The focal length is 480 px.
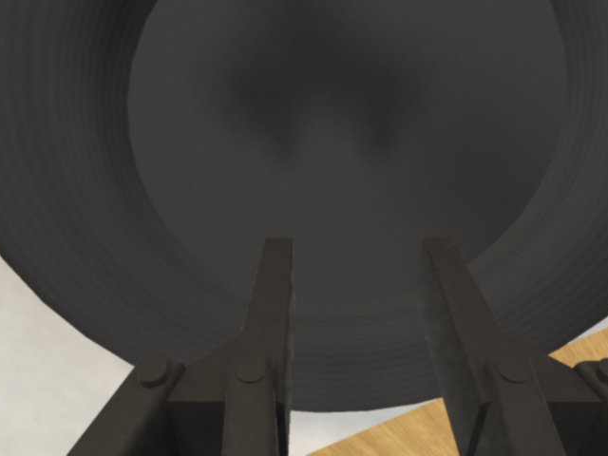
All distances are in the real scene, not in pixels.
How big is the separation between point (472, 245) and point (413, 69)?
0.063 meters

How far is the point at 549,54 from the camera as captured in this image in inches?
4.91

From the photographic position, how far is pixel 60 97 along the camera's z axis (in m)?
0.122

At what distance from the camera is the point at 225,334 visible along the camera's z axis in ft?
0.553

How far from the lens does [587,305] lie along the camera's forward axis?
0.525 ft

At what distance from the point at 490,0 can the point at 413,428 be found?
4.264 ft

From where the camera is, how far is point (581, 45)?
12.2cm

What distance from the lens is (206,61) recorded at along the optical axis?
0.406ft

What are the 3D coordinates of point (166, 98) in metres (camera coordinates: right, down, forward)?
(-0.037, -0.035, 0.129)

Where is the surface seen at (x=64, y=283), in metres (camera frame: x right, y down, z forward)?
(-0.075, 0.017, 0.150)

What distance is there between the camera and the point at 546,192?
0.146 metres

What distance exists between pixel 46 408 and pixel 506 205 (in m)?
0.200

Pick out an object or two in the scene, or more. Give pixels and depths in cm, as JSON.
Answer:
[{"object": "plate", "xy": [326, 153], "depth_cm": 13.8}]

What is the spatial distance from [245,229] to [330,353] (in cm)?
5.8

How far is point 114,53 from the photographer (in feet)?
0.395

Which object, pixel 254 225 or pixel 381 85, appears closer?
pixel 381 85
